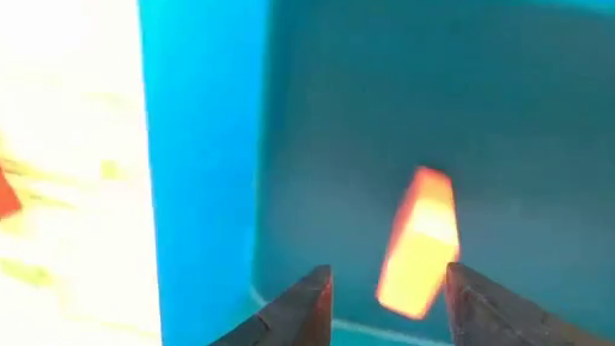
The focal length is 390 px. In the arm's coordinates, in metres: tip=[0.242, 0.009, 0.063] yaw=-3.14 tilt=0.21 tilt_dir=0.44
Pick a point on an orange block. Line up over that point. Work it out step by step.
Orange block: pixel (419, 242)
Where the gripper would land: (398, 261)
Offset right in the image ≈ 0.006 m
Offset up in the image ≈ 0.008 m
Image right, in the arm's axes = (cos(yaw), sin(yaw)) = (cos(-3.14), sin(-3.14)) = (-1.000, -0.002)
Image up, in the arm's axes = (-sin(yaw), cos(yaw)) = (0.002, -1.000)
Move = offset right · image right + offset up · image up = 0.006 · (-1.000, -0.002) + 0.008 · (0.002, -1.000) = (-0.006, -0.008) m
Goal = tip + move = (0.242, 0.009) + (-0.006, -0.008) = (0.236, 0.001) m
Length of the move = √((-0.006)² + (-0.008)²) = 0.010 m
Lined up to begin with (within 0.02 m)? 0.010 < 0.02, so yes
